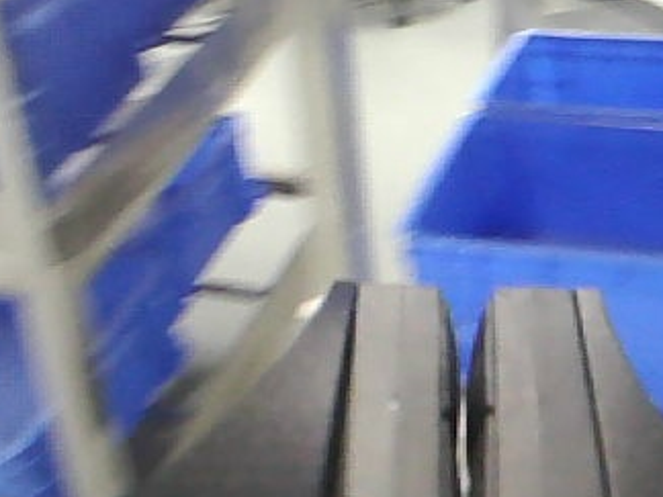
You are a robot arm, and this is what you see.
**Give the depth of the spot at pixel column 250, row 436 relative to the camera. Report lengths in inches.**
approximately 3.5 inches

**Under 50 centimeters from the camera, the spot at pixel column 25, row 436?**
no

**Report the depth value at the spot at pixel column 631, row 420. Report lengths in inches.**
approximately 3.5 inches

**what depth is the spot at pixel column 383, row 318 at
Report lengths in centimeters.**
approximately 10.7 centimeters

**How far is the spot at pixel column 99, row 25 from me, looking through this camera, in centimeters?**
approximately 97.1 centimeters

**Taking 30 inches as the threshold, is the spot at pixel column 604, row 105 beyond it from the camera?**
yes

